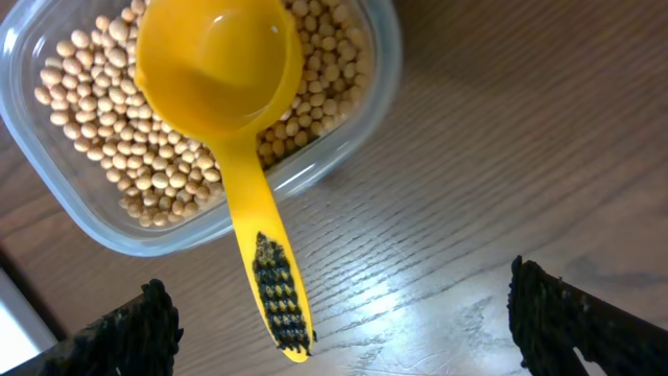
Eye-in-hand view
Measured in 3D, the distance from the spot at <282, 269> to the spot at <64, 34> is 5 inches.
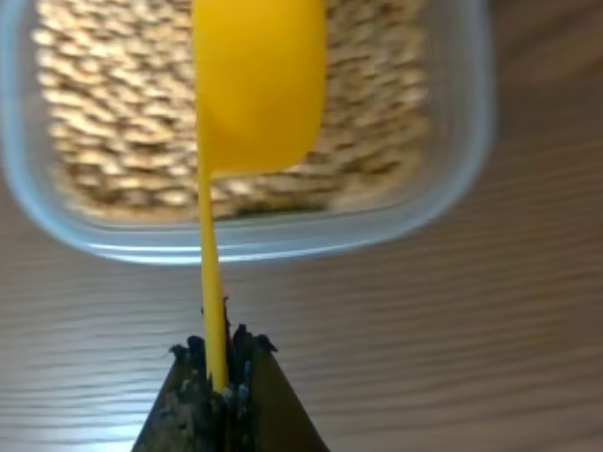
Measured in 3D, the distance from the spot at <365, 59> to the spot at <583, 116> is 5 inches.
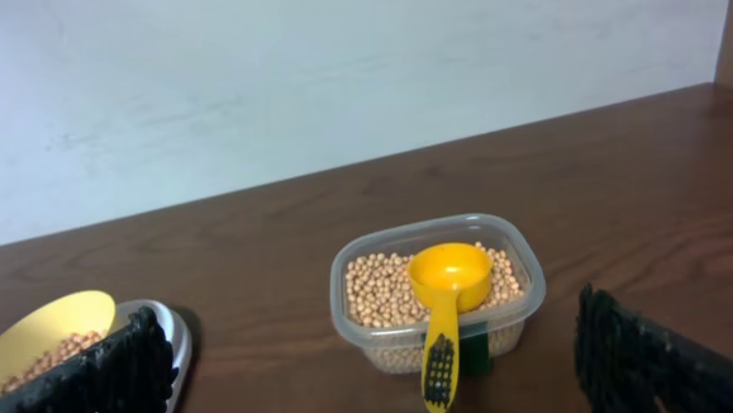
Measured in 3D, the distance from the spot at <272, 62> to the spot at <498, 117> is 14 inches.
